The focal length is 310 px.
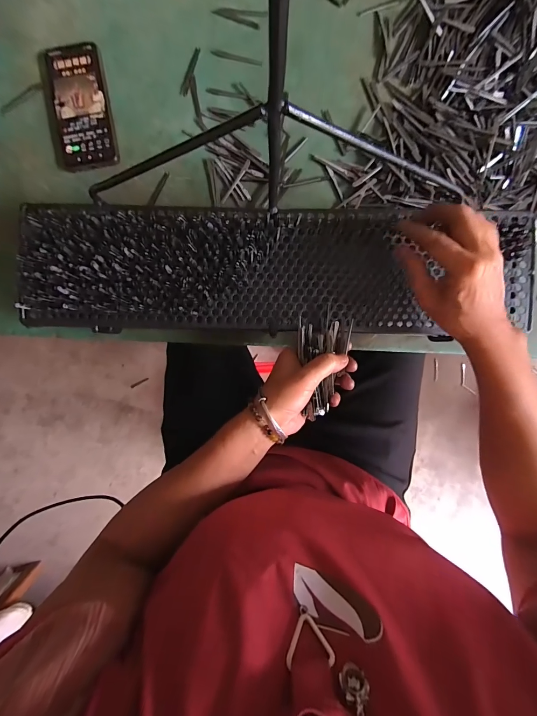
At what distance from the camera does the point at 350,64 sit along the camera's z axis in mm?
407

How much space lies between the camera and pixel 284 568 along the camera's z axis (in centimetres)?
23.8

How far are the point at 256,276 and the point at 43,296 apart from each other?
0.245 metres

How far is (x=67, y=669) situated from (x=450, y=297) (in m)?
0.374

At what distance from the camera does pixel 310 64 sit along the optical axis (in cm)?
40.6

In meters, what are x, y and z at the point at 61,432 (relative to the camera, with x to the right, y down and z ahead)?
(-0.734, 0.260, 1.112)

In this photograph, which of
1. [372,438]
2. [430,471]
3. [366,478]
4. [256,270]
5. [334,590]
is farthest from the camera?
[430,471]

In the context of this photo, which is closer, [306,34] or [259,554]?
[259,554]

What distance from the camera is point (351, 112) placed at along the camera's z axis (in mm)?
407

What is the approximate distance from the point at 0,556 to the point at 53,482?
0.385 meters

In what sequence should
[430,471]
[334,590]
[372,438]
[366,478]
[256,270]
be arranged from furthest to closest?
[430,471]
[372,438]
[366,478]
[256,270]
[334,590]

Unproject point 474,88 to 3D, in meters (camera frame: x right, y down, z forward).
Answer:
(0.266, -0.349, 0.381)

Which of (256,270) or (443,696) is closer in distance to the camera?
(443,696)

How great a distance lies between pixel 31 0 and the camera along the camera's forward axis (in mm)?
409

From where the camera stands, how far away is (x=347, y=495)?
1.210 ft

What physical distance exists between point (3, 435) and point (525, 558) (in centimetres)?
145.4

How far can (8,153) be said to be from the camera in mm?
417

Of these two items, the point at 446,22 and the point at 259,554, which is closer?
the point at 259,554

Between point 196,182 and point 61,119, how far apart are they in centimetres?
19.8

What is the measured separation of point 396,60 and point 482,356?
0.420 metres

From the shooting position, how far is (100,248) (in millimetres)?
344

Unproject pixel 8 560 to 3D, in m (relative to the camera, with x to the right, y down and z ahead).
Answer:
(-0.988, 0.766, 1.213)

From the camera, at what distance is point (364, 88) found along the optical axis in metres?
0.406
